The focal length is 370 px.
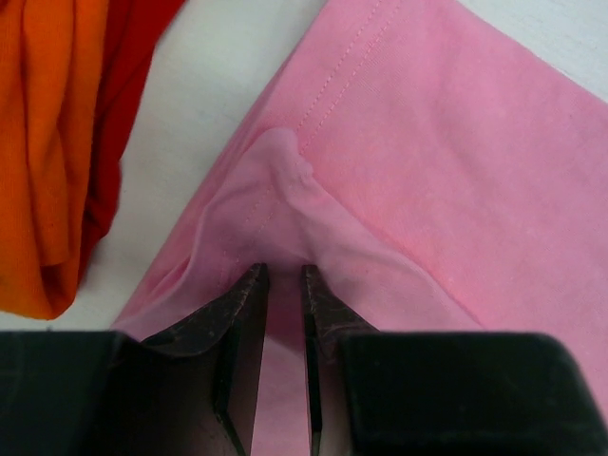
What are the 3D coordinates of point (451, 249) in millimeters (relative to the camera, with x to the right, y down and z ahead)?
(62, 7, 149)

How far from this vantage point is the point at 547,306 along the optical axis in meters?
0.150

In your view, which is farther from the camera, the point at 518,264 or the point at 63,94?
the point at 518,264

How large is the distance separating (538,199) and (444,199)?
0.037 m

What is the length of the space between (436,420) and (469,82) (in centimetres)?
14.5

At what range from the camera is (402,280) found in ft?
0.482

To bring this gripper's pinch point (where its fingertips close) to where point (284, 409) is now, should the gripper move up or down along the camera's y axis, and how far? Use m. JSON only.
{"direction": "down", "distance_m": 0.059}

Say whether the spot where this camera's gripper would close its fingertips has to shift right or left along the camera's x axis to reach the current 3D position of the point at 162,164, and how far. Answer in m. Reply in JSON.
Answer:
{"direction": "left", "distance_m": 0.049}

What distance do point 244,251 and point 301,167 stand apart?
0.040 m

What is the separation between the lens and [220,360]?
0.061 meters

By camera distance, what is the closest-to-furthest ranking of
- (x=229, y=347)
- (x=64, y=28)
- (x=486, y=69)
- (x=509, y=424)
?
1. (x=509, y=424)
2. (x=229, y=347)
3. (x=64, y=28)
4. (x=486, y=69)

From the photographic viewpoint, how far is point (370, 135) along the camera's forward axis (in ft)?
0.476

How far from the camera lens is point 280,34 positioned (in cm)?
14.5

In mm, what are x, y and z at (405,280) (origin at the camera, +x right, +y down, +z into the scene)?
(43, 19, 147)

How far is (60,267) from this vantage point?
4.99 inches

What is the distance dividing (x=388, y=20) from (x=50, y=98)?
4.75 inches

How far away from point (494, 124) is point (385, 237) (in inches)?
2.38

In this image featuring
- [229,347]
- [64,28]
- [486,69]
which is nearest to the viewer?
[229,347]

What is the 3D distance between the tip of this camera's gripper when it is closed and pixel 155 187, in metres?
0.063

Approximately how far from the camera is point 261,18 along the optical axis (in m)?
0.145

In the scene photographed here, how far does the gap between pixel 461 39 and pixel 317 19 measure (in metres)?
0.056

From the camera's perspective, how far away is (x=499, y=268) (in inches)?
5.89

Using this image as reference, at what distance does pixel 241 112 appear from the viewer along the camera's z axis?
0.488ft

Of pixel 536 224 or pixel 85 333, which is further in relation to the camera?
pixel 536 224

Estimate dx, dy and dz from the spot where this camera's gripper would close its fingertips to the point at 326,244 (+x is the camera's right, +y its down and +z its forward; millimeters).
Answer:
(17, -12, -3)

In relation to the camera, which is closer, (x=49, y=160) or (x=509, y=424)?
(x=509, y=424)

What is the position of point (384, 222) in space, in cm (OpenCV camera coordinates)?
(3.5, -0.4, 14.8)
